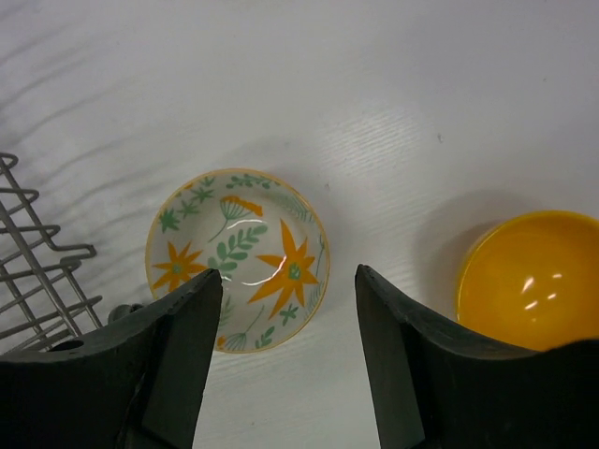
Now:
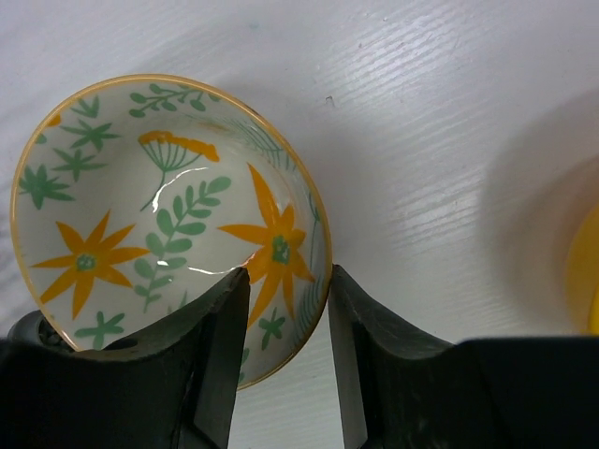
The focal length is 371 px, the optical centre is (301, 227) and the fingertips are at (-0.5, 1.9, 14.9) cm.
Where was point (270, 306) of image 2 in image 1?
[287, 303]
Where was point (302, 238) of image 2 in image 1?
[311, 261]
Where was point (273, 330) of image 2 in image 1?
[290, 315]
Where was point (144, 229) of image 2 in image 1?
[208, 254]
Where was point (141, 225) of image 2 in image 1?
[206, 251]
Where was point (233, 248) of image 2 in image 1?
[263, 269]
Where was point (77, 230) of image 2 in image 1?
[175, 248]
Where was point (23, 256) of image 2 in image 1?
[149, 259]
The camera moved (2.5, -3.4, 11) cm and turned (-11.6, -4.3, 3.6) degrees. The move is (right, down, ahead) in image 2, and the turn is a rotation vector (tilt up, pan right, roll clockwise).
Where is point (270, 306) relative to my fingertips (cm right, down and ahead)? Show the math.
Same point in image 1: (287, 303)
Lens distortion: small
With the camera's turn undone = (287, 303) rotated by (11.6, 4.3, -3.6) degrees = (317, 227)
Parallax in y = 227 - 306 = -79 px
Pixels from centre = 227 - 227 = 0 px
Depth = (focal length × move down - pixels from centre × move ahead) / parallax = (371 × (-3.4) - 0 × 11) / (-79) = (-1261.4 - 0) / (-79) = -1261.4 / (-79) = 16.0 cm
Right of the camera = (x - centre x) × depth / focal length = (270 - 301) × 16.0 / 371 = -1.3 cm
Down from the camera = (y - centre y) × depth / focal length = (306 - 227) × 16.0 / 371 = 3.4 cm
Offset = (right, down, depth) - fingertips = (-1.3, 3.4, 16.0) - (-0.5, 1.9, 14.9) = (-0.8, 1.5, 1.1) cm
Between the fingers? maybe
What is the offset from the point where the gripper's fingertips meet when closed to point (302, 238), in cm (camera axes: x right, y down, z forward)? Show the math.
Same point in image 1: (311, 261)
Lens distortion: small
With the camera's turn undone = (311, 261) rotated by (11.6, 4.3, -3.6) degrees = (339, 184)
Parallax in y = 184 - 238 = -54 px
Pixels from centre = 184 - 227 = -43 px
Depth = (focal length × move down - pixels from centre × move ahead) / parallax = (371 × (-3.4) - (-43) × 11) / (-54) = (-1261.4 - (-473)) / (-54) = -788.4 / (-54) = 14.6 cm
Right of the camera = (x - centre x) × depth / focal length = (302 - 301) × 14.6 / 371 = 0.0 cm
Down from the camera = (y - centre y) × depth / focal length = (238 - 227) × 14.6 / 371 = 0.4 cm
Offset = (right, down, depth) - fingertips = (0.0, 0.4, 14.6) - (-0.5, 1.9, 14.9) = (0.5, -1.5, -0.3) cm
Between the fingers? maybe
